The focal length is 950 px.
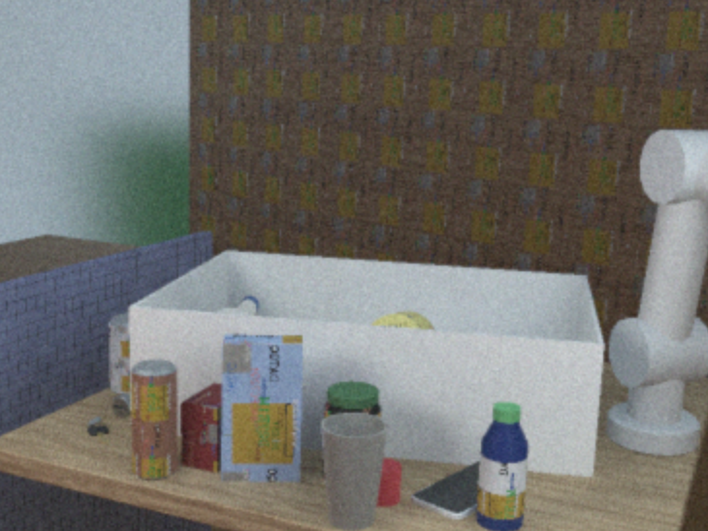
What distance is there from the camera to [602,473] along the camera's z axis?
1.181 m

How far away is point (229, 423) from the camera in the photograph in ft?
3.661

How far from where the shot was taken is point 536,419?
1169 mm

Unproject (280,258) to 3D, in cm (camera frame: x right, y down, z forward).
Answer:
(-12.3, -1.1, 160.3)

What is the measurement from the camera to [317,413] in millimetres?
1220

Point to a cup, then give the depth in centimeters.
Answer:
[352,468], 99.8 centimeters

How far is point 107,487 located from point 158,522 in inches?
30.97

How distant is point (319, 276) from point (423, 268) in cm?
17.7

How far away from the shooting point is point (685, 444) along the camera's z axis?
1239 millimetres

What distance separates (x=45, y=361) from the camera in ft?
5.044

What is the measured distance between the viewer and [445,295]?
5.130 ft

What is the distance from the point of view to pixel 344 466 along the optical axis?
999mm

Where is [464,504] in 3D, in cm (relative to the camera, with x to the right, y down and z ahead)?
(12.4, 26.9, 106.9)

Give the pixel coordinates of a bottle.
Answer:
[503,471]

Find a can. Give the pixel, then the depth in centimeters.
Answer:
(154, 419), 110.9 centimeters
